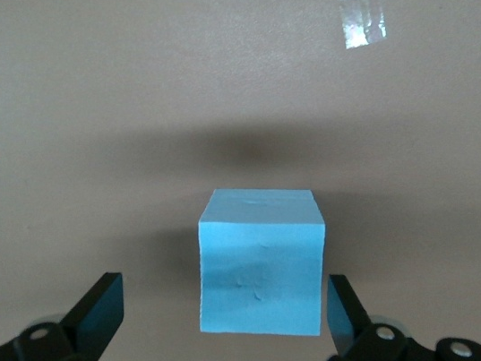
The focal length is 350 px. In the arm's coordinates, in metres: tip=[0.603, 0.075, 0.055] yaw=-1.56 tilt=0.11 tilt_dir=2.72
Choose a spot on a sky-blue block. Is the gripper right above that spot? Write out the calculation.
Sky-blue block: pixel (261, 236)
Going straight down, the gripper lands at: (226, 281)
Offset right in the image ≈ 0.017 m
Offset up in the image ≈ 0.023 m
Image right, in the arm's axes = (cos(yaw), sin(yaw)) = (cos(-1.56), sin(-1.56)) = (0.011, -1.000)
Image up, in the arm's axes = (-sin(yaw), cos(yaw)) = (1.000, 0.011)
Move = offset right × image right + offset up × image up = 0.017 × (0.011, -1.000) + 0.023 × (1.000, 0.011) = (0.023, -0.017) m
Target = tip + move = (0.603, 0.075) + (0.023, -0.017) = (0.626, 0.058) m
Distance to move = √(0.023² + (-0.017)²) = 0.029 m
Lined up (within 0.02 m)? 0.029 ≥ 0.02, so no
